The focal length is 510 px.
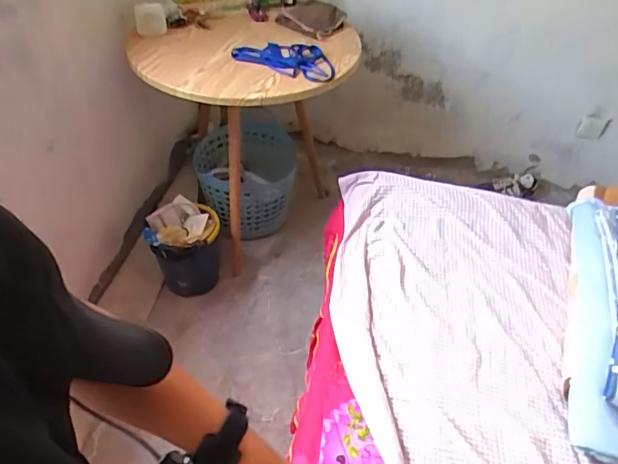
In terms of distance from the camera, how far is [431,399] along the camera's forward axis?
3.338 ft

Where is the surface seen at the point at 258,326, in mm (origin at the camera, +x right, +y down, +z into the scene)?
(-163, 307, 1659)

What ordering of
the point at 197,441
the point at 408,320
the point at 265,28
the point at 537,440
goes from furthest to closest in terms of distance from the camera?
the point at 265,28
the point at 408,320
the point at 537,440
the point at 197,441

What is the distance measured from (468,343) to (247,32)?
96.3 centimetres

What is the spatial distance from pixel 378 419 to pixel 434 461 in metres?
0.12

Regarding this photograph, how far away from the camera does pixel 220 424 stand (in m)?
0.44

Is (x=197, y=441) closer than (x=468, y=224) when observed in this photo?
Yes

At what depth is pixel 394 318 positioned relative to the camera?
1.14 m

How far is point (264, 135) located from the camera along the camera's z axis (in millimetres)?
1738

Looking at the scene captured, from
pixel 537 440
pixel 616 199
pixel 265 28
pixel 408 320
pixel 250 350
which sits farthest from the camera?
pixel 250 350

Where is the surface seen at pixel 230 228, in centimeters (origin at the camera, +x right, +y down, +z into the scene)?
(-26.9, -1.3, 176.4)

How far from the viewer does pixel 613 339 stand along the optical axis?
38.43 inches

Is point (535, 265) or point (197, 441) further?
point (535, 265)

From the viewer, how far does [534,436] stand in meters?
0.97

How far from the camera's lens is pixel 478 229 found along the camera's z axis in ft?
4.29

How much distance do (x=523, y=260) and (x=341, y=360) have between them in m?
0.53

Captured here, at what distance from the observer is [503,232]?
1.30m

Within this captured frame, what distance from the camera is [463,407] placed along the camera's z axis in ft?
3.30

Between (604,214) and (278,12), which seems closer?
(604,214)

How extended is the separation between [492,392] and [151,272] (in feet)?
3.60

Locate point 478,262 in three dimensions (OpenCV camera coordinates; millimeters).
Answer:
(412, 74, 1249)

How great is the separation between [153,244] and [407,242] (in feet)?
2.35

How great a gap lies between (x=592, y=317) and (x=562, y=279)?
176 mm
